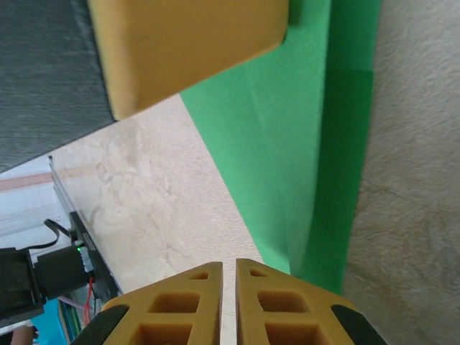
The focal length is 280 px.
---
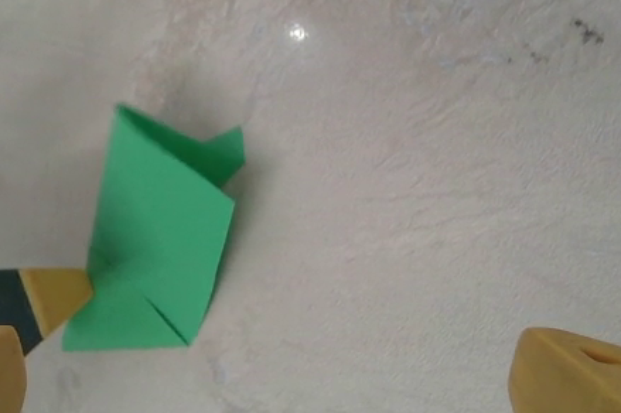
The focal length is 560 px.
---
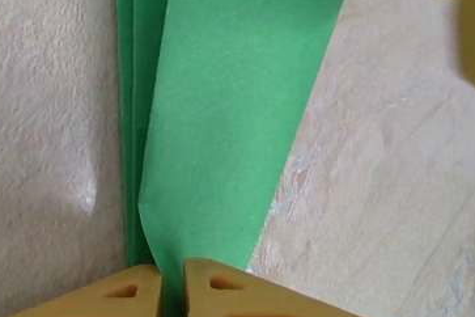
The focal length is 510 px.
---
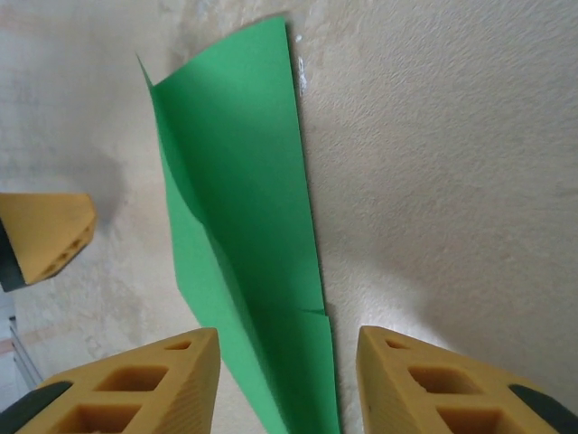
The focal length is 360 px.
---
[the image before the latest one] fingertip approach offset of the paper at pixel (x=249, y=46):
20 millimeters
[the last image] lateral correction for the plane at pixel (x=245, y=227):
Left
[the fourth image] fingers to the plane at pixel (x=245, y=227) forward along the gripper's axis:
56 millimeters
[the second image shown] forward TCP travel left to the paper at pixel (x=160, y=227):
178 millimeters
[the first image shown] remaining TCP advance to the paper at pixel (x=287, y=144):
13 millimeters
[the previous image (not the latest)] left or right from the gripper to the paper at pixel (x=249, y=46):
Right
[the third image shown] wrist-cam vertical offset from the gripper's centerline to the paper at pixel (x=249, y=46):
Up by 38 millimeters
